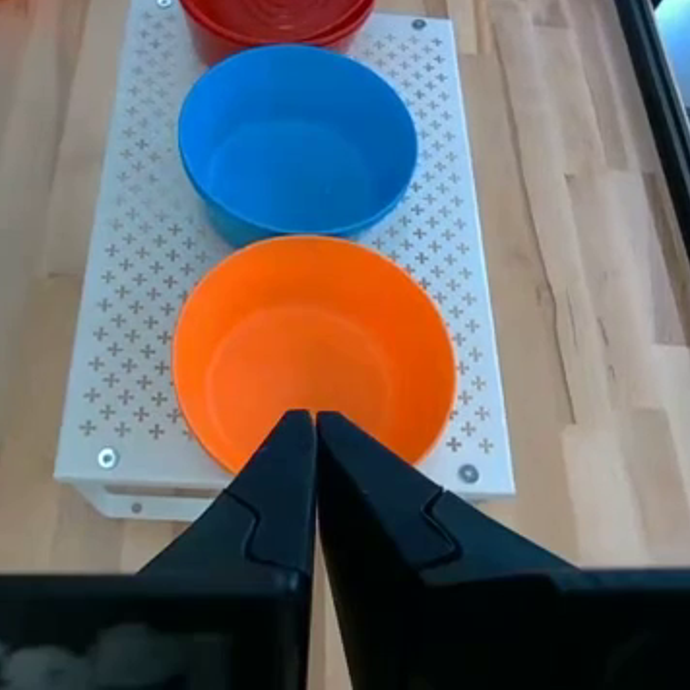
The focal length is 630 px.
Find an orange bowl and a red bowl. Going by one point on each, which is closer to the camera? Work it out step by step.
Orange bowl: at (313, 332), depth ≈ 29.5 cm
Red bowl: at (252, 20), depth ≈ 38.5 cm
Depths: 29.5 < 38.5
Closer: orange bowl
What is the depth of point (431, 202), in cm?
36.6
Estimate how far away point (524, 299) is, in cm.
50.2
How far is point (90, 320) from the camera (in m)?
0.318
